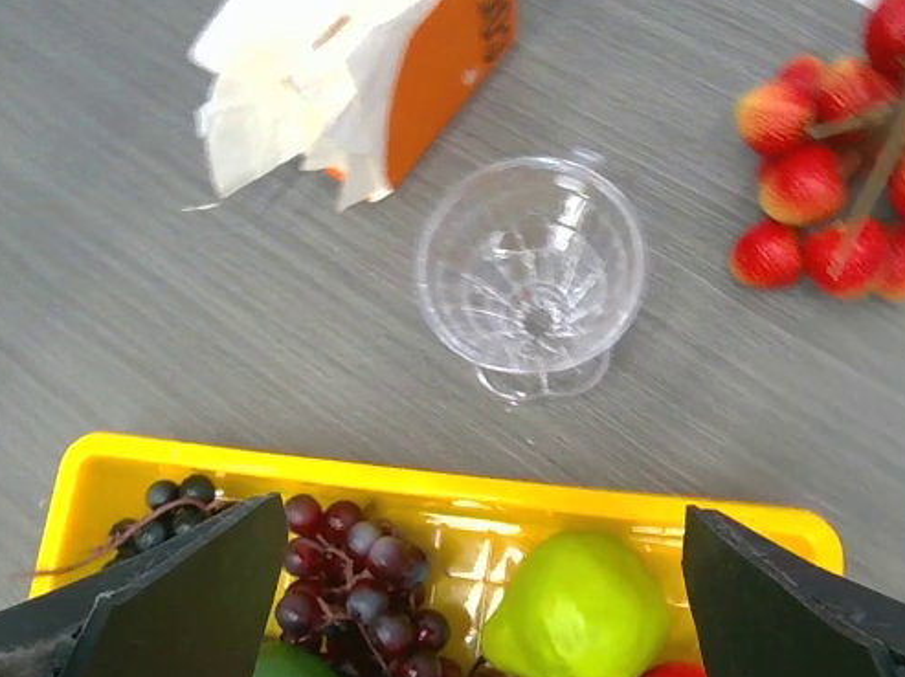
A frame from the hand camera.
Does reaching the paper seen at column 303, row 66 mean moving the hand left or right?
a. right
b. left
b
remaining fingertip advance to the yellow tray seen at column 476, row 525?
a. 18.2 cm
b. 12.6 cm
b
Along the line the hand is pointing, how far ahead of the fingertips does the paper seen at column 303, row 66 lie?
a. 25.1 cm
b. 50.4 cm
a
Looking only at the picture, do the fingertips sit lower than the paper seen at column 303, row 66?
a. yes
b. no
a
